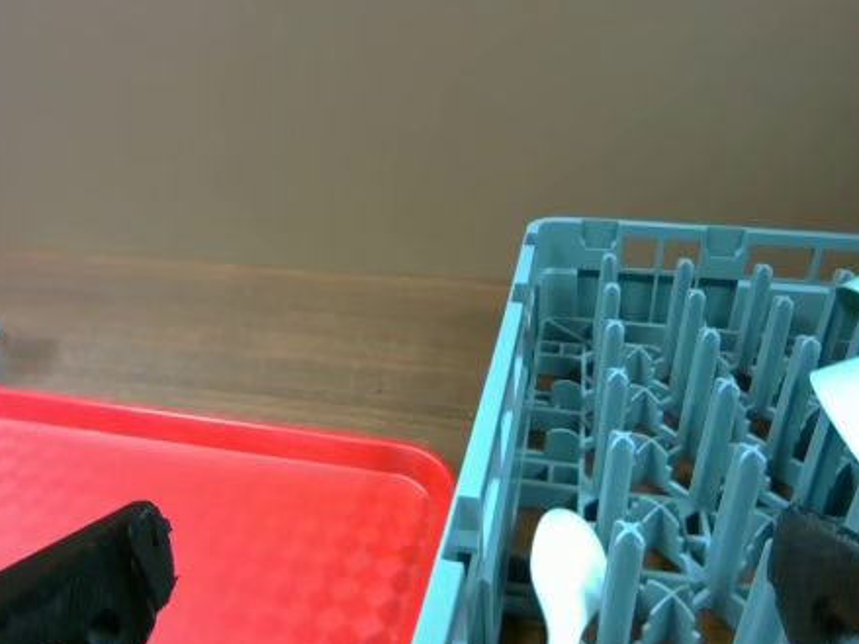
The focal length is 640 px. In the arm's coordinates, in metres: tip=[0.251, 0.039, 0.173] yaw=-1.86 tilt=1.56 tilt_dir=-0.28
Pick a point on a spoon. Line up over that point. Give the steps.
Spoon: at (564, 576)
Spot straight below the gripper: below the image
Offset right in the image ~ 0.037 m
Offset up in the image ~ 0.110 m
Image right, in the arm's axes = (cos(yaw), sin(yaw)) = (cos(-1.86), sin(-1.86)) = (-0.285, -0.958)
Image up, in the arm's axes = (-sin(yaw), cos(yaw)) = (0.958, -0.285)
Move = offset right * image right + offset up * image up = 0.037 * (-0.285, -0.958) + 0.110 * (0.958, -0.285) = (0.095, -0.067) m
New position = tip + move = (0.251, 0.039) + (0.095, -0.067) = (0.346, -0.028) m
Distance to move = sqrt(0.095**2 + (-0.067)**2) = 0.116 m
Lined up before the move (within 0.02 m)? 0.116 >= 0.02, so no
